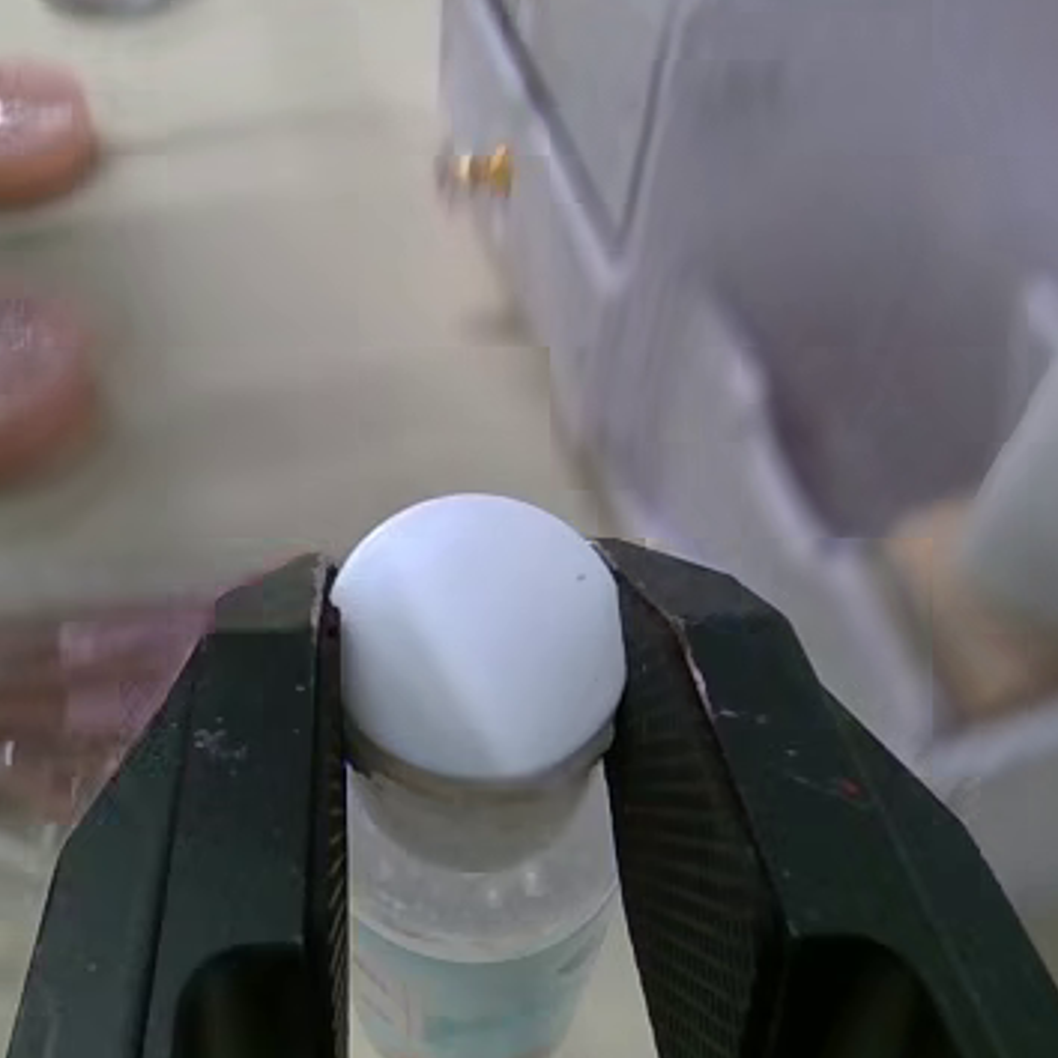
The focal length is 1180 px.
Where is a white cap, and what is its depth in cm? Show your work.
Position in the image: (482, 638)
Edge pixels: (465, 498), (502, 858)
Apparent size = sqrt((502 - 465)**2 + (858 - 498)**2) = 362 px
Real size ~ 2.7 cm
Depth = focal length * real size / apparent size = 1180 * 2.7 / 362 = 8.8 cm
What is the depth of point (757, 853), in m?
0.061
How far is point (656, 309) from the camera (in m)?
0.230
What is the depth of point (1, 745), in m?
0.216
